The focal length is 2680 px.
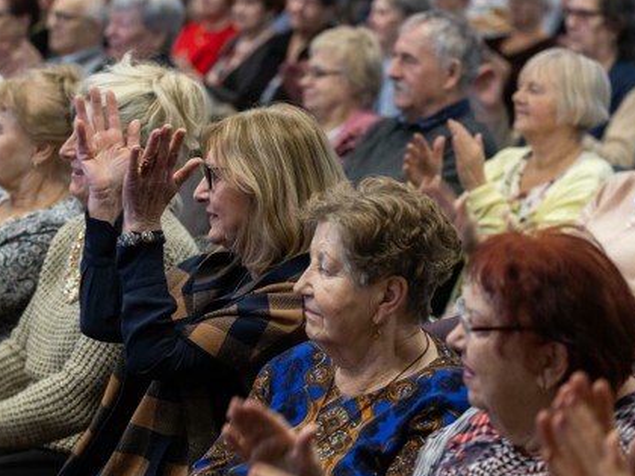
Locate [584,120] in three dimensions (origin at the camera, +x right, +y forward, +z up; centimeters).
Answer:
(86, 866, 38)

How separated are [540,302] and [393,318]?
1.00 m

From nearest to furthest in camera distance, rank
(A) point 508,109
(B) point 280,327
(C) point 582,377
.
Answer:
(C) point 582,377, (B) point 280,327, (A) point 508,109

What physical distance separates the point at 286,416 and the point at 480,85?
572 centimetres

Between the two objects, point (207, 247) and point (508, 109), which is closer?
point (207, 247)

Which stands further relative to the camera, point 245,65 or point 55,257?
point 245,65

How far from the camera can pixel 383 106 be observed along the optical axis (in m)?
12.2

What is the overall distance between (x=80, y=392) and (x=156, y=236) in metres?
0.77

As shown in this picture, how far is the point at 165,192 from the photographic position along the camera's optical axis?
17.8ft

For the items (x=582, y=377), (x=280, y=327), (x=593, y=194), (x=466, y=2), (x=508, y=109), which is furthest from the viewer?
(x=466, y=2)

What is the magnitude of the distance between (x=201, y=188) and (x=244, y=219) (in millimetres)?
240

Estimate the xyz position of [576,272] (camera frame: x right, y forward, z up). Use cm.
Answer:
(37, 384, -5)

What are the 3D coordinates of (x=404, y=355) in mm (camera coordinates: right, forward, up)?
(158, 4856, -214)

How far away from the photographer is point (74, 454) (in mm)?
5830

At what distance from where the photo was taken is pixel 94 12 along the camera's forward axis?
13.3 metres

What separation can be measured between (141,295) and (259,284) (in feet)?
0.91

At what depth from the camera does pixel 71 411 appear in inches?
237

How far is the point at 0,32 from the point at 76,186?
23.3 ft

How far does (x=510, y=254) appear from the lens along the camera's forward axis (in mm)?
3920

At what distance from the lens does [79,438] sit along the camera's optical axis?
600 cm

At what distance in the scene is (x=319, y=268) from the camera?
4.85 metres

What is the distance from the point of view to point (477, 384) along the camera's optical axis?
4.01 meters

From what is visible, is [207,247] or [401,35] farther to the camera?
[401,35]
